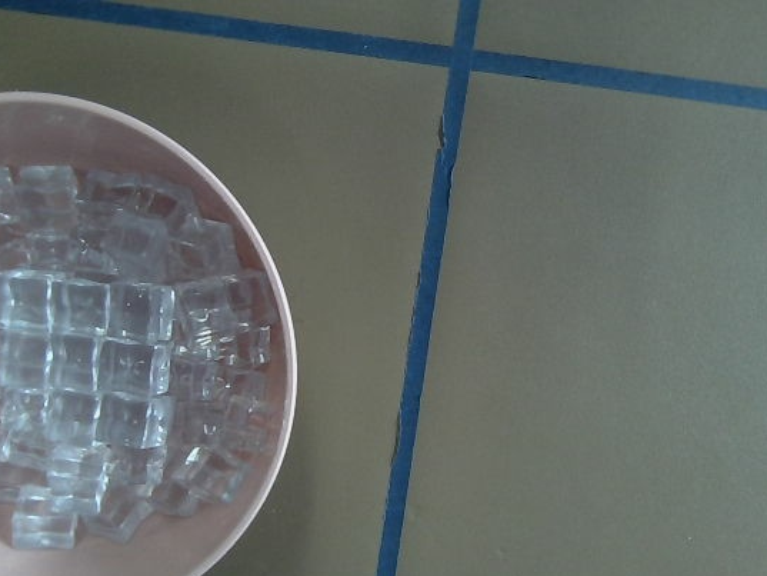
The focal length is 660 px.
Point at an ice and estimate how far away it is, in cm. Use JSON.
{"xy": [40, 528], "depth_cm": 29.4}
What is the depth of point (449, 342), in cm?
33.6
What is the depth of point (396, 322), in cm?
33.6
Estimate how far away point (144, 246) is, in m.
0.286
